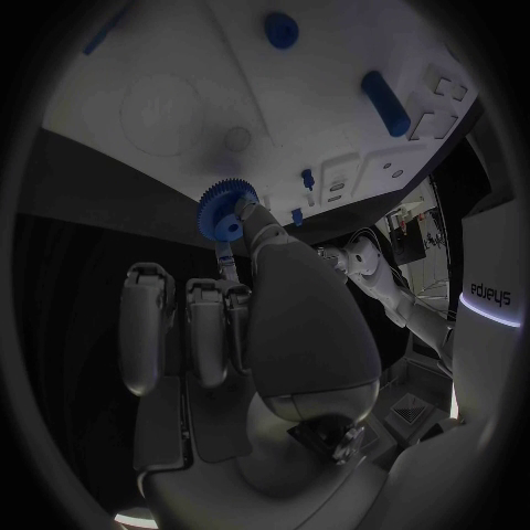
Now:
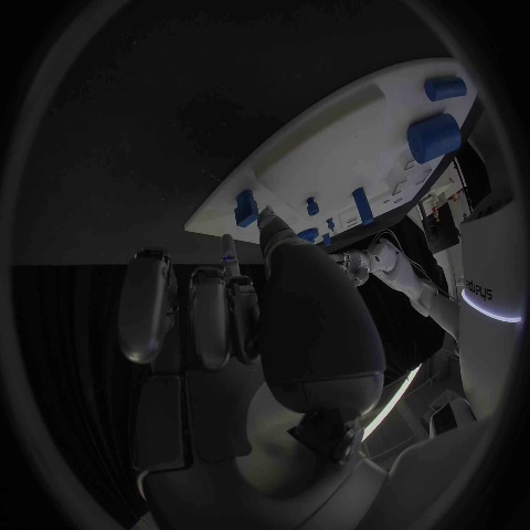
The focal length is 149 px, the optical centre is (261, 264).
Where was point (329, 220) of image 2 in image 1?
[306, 171]
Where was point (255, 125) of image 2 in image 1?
out of view
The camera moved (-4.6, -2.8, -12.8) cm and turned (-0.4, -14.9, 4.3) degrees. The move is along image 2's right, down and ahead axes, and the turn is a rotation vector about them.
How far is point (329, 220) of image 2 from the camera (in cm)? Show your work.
Same point in image 1: (306, 171)
Lens distortion: too large to triangulate
Depth ≈ 27.4 cm
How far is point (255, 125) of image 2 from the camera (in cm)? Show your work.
Same point in image 1: out of view, so can't triangulate
Depth ≈ 9.0 cm
